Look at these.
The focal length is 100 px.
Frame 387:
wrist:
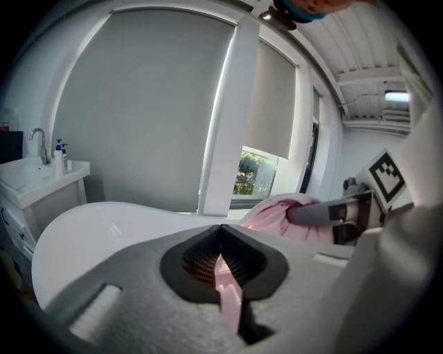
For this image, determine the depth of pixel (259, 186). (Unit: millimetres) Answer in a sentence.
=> It's about 1368mm away.
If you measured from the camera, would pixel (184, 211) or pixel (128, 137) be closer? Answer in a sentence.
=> That would be pixel (128, 137).
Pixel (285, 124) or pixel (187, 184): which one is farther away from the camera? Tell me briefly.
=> Looks like pixel (285, 124).
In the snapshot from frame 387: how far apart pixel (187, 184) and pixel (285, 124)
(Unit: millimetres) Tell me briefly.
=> About 1225mm.
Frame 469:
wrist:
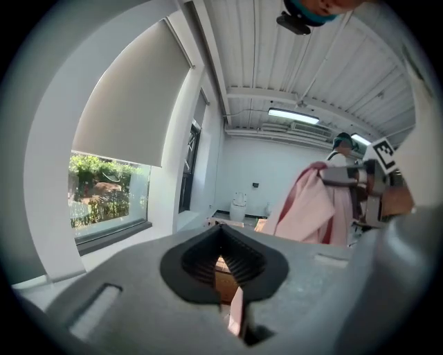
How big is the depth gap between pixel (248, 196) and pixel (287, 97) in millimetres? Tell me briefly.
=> by 1633mm
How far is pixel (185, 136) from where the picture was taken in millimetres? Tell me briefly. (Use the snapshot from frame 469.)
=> About 1020mm from the camera.
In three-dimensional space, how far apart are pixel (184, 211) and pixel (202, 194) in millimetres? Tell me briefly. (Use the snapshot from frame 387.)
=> Estimated: 235mm.
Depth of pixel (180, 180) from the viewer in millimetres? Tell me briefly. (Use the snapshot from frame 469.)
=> Maybe 1030mm.
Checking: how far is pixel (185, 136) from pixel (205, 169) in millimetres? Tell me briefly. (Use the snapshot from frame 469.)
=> Around 869mm, point to point.
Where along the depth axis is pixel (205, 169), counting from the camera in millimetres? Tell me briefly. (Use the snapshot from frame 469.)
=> Roughly 1828mm from the viewpoint.
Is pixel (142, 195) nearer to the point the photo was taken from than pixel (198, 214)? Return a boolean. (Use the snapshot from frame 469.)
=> true
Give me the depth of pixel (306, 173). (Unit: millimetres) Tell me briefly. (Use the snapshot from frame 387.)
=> Approximately 1614mm.
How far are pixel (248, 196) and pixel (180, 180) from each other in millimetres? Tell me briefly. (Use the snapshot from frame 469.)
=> Close to 2532mm.
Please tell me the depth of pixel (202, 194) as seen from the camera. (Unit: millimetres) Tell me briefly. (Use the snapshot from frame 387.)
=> Roughly 773mm from the viewpoint.
